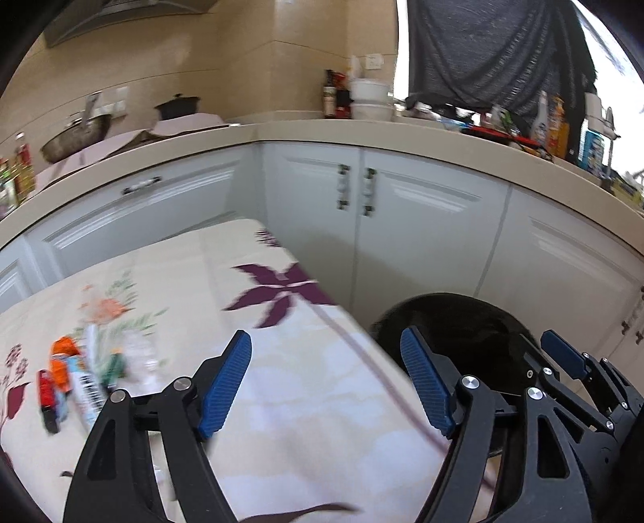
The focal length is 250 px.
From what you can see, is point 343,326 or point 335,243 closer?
point 343,326

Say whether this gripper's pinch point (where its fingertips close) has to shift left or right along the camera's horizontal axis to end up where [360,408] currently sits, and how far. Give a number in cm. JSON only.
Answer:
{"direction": "right", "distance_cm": 2.5}

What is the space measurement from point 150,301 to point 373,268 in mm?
547

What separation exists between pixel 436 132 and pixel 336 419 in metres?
0.468

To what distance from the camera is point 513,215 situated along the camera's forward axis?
1.193ft

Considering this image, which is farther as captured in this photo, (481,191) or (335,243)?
(335,243)

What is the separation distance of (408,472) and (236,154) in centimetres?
83.6

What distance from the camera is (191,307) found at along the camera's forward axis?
24.1 cm

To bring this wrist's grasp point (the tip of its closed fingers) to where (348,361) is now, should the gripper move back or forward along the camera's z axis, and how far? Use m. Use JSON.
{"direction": "forward", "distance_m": 0.062}

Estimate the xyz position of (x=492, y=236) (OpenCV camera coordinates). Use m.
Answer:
(0.336, -0.069, 0.415)

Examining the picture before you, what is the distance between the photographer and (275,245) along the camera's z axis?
13.86 inches

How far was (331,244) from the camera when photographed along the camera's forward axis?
28.95 inches

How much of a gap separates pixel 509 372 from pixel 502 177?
0.333 meters

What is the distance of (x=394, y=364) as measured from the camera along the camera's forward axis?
192 mm

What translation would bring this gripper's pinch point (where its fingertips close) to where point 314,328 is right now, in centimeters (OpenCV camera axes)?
(-1.0, 1.9, 9.2)

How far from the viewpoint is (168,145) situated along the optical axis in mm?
501

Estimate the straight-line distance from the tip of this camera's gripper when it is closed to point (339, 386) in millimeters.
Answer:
69

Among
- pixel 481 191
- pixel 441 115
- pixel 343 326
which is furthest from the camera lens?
pixel 441 115

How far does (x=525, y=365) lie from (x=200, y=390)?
0.596ft

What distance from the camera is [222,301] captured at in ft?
0.823

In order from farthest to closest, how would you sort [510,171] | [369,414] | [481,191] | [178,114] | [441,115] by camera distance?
[441,115], [178,114], [481,191], [510,171], [369,414]

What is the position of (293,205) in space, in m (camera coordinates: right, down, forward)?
(-0.105, -0.207, 0.770)

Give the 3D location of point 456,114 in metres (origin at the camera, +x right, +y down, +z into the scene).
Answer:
(0.517, -0.619, 0.735)

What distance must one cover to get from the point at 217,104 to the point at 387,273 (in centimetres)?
117.3

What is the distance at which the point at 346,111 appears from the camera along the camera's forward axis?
0.888m

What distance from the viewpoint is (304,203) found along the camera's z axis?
0.735m
